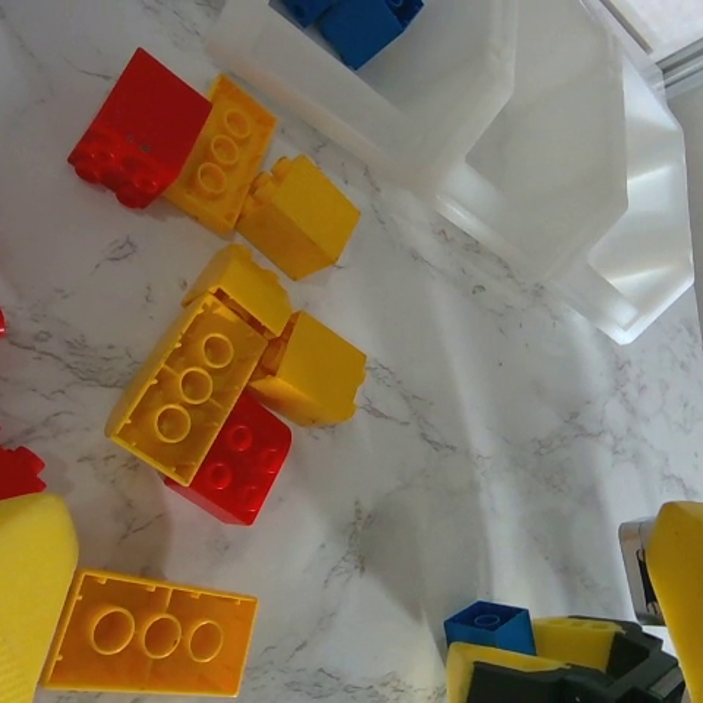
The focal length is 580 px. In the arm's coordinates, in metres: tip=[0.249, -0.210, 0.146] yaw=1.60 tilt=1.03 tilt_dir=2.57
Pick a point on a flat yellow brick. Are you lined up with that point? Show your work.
Flat yellow brick: at (153, 633)
Spot straight below the gripper: (85, 512)
Offset right in the picture ≈ 0.020 m
Offset up in the picture ≈ -0.037 m
Picture right, in the arm's axes = (cos(yaw), sin(yaw)) = (cos(1.60), sin(1.60)) = (-0.029, 1.000)
Picture up, in the arm's axes = (-sin(yaw), cos(yaw)) = (-1.000, -0.029)
Move = offset right × picture right + offset up × picture up = 0.020 × (-0.029, 1.000) + (-0.037) × (-1.000, -0.029) = (0.036, 0.021) m
Target = tip + move = (0.249, -0.210) + (0.036, 0.021) = (0.285, -0.189) m
Length of the move = √(0.036² + 0.021²) = 0.042 m
Lined up (within 0.02 m)? 0.042 ≥ 0.02, so no
